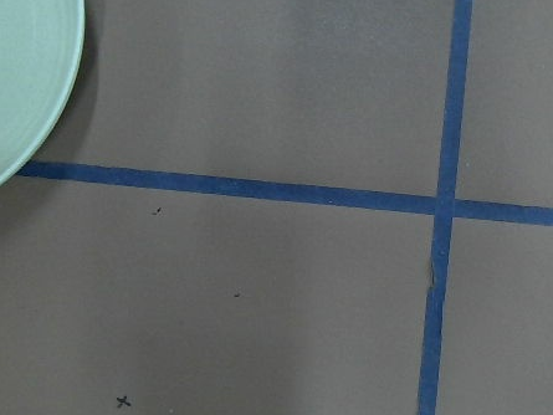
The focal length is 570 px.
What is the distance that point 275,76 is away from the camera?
32.9cm

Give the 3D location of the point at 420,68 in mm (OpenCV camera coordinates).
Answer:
(81, -78, 322)

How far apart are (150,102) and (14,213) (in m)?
0.099

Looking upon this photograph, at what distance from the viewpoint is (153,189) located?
1.079ft

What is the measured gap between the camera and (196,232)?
325 mm

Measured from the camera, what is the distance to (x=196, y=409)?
0.317m

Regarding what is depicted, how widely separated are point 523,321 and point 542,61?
0.146 metres

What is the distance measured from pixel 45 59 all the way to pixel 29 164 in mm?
59

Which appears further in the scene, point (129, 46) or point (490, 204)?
point (129, 46)

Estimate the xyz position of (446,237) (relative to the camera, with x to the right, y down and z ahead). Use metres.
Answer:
(0.094, 0.017, 0.313)

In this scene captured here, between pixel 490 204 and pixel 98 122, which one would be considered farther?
pixel 98 122

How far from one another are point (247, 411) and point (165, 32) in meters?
0.218

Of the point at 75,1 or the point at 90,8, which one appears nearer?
the point at 75,1

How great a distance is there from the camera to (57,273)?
0.329 m

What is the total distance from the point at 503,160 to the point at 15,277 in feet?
0.920

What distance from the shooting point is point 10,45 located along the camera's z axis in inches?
13.21

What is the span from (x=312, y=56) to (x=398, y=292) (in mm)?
141

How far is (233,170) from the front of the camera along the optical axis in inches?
12.84

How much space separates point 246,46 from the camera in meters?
0.331

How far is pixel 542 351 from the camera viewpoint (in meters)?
0.303

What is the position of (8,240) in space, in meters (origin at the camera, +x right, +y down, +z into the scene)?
(-0.150, 0.019, 0.333)
